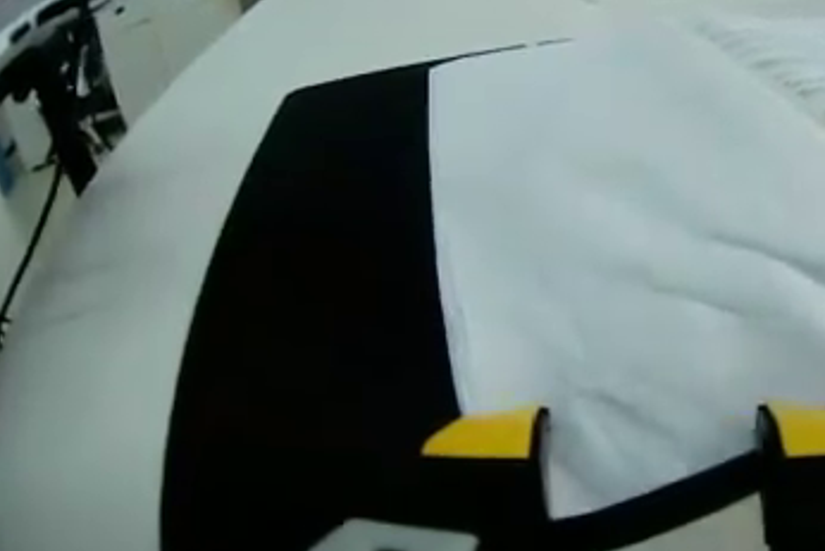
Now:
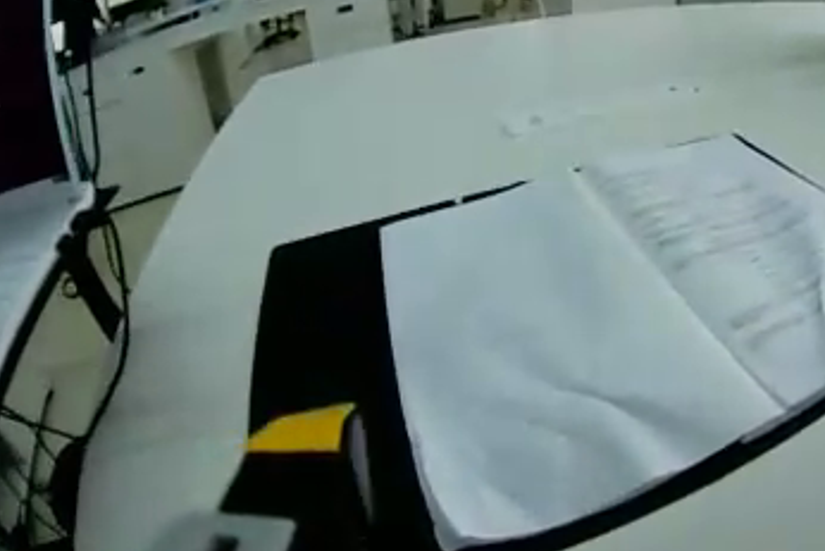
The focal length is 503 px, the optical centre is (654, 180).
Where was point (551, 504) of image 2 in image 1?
[708, 428]
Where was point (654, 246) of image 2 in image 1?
[796, 95]
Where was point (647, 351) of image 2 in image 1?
[820, 204]
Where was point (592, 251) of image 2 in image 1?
[719, 94]
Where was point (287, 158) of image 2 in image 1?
[322, 21]
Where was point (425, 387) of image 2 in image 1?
[480, 240]
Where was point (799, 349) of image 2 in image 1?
out of view
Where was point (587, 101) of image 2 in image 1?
out of view
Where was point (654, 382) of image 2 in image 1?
out of view
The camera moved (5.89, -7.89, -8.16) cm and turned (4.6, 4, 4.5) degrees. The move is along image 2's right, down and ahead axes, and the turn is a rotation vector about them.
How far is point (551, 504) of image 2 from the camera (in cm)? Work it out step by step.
Match in image 1: (708, 428)
Lens distortion: too large to triangulate
Depth by eye ≈ 19.8 cm
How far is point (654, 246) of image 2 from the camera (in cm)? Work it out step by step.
Match in image 1: (796, 95)
Lens distortion: small
Corrected for the turn = (796, 95) rotated by (-4.6, -4, -4.5) degrees = (752, 128)
Disparity in y = 128 - 246 = -118 px
Pixels from centre = 128 - 180 = -52 px
Depth = (focal length × move down - pixels from centre × move ahead) / disparity = (503 × (-7.89) - (-52) × (-8.16)) / (-118) = (-3968.67 - 424.32) / (-118) = -4392.99 / (-118) = 37.2 cm
